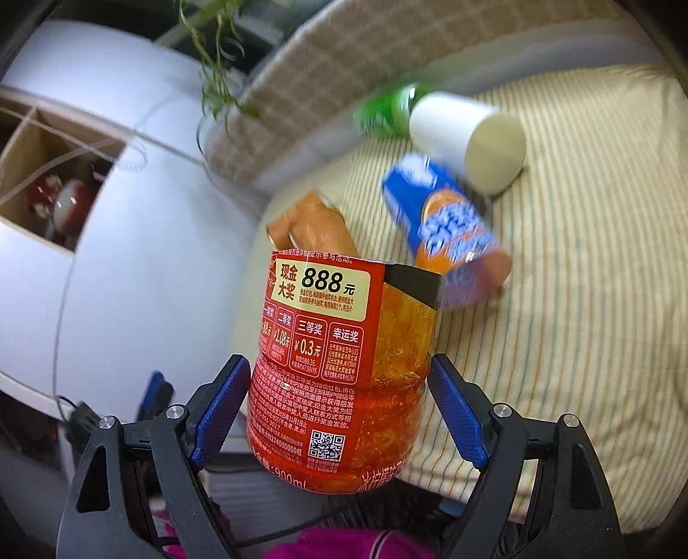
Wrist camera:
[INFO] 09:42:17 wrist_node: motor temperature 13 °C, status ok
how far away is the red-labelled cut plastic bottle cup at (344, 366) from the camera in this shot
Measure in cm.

8.1 cm

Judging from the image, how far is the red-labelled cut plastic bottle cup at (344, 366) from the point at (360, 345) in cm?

0.8 cm

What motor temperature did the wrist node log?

The wrist node logged a motor temperature of 13 °C.

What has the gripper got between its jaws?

A red-labelled plastic container

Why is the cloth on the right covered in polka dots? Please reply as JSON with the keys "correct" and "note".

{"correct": false, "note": "The cloth has stripes, not polka dots."}

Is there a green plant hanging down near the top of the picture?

Yes, there is.

